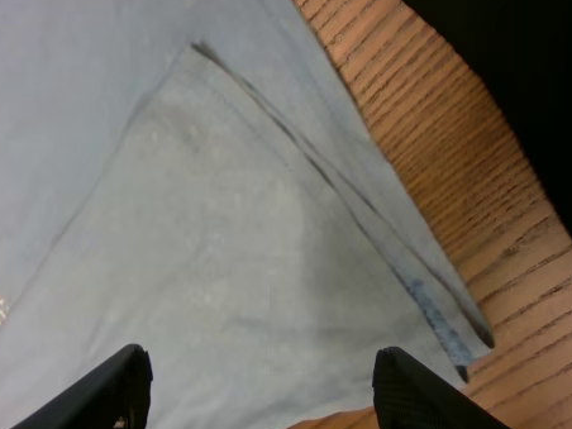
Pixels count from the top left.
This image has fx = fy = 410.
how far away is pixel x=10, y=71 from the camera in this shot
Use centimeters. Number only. 19.9
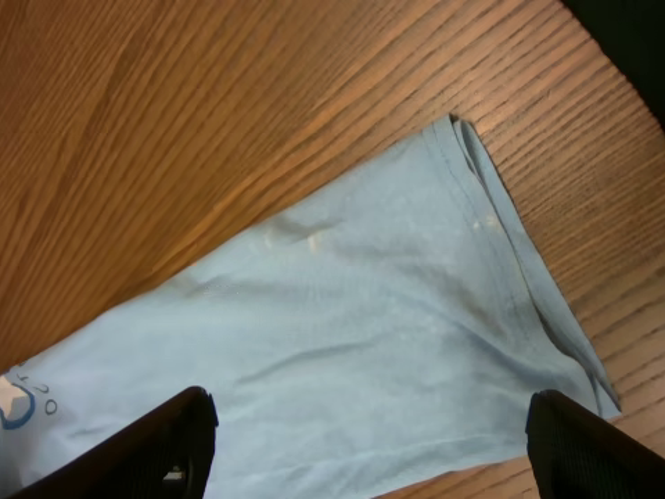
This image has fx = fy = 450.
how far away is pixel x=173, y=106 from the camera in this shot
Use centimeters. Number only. 29.6
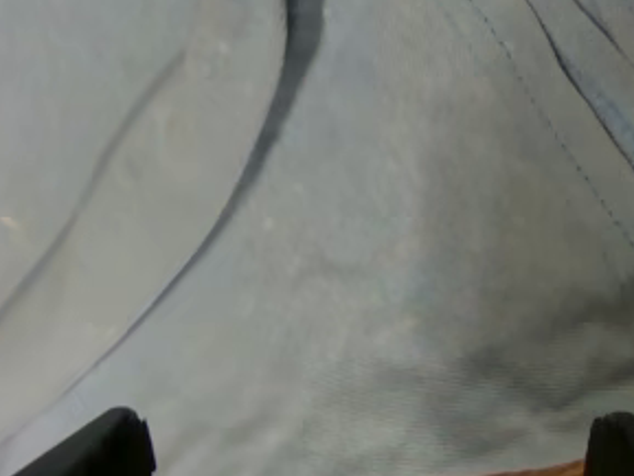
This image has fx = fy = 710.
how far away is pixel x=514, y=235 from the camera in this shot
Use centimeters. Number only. 15.8
